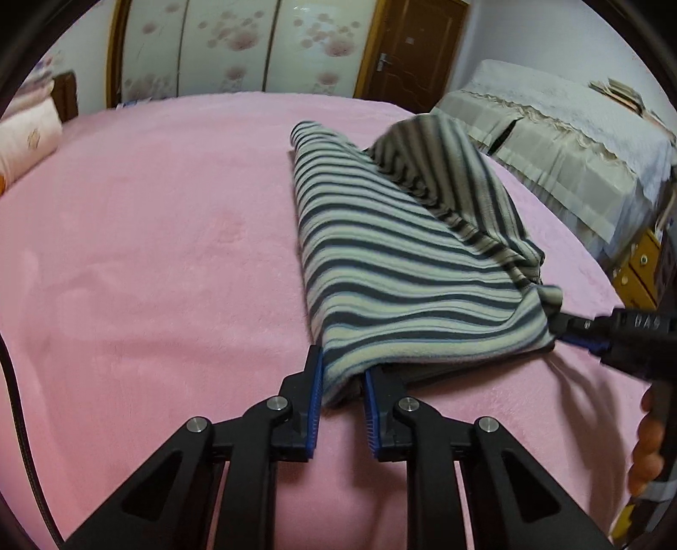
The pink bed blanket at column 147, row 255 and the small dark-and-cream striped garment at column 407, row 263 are 0.221 m apart.
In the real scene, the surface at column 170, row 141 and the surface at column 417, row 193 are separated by 0.531 m, point to point.
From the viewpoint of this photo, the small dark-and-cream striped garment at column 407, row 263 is 0.177 m away.
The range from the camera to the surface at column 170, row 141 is 0.443 m.
